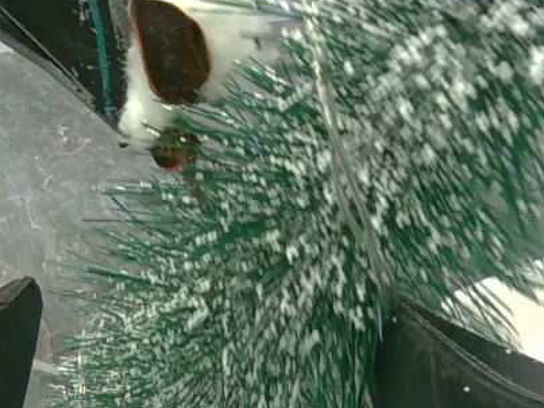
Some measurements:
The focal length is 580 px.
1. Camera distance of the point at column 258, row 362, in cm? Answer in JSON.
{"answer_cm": 13.7}
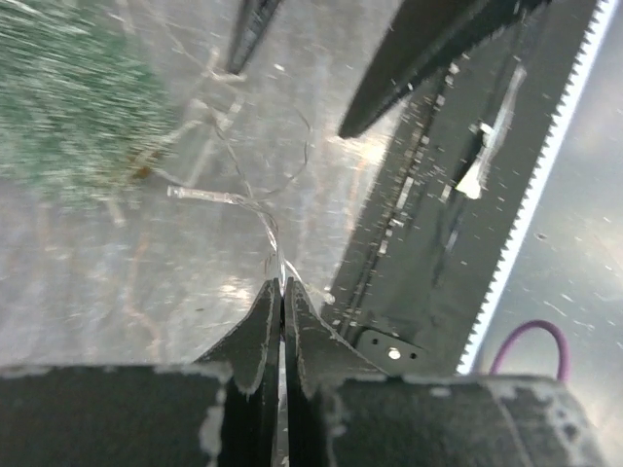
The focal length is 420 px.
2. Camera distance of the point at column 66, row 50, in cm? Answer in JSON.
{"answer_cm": 20.6}
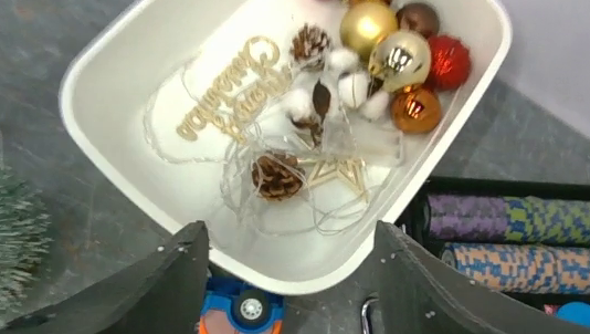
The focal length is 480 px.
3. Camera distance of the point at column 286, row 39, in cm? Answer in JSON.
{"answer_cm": 50.1}
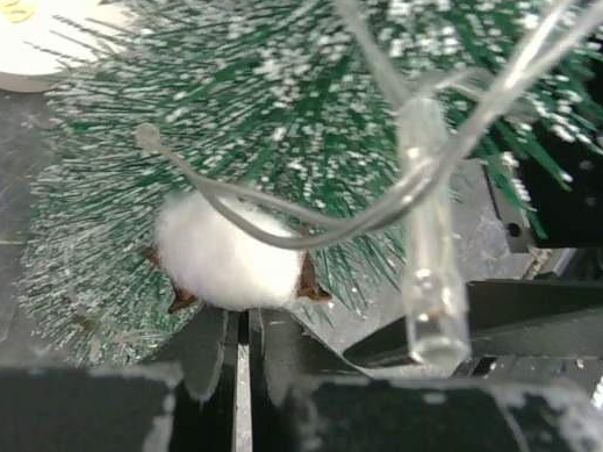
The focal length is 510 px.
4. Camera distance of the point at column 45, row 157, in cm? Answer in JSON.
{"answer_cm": 32.8}
